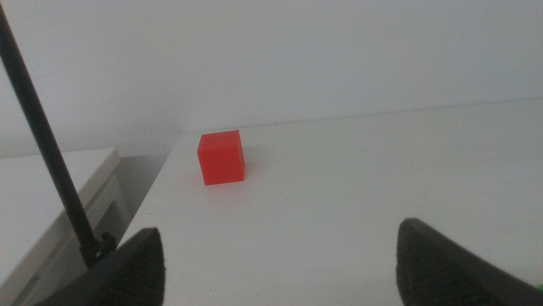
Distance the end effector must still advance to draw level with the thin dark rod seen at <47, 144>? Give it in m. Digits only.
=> 0.314
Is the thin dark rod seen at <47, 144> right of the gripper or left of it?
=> left
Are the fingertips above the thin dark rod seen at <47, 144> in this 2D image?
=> no
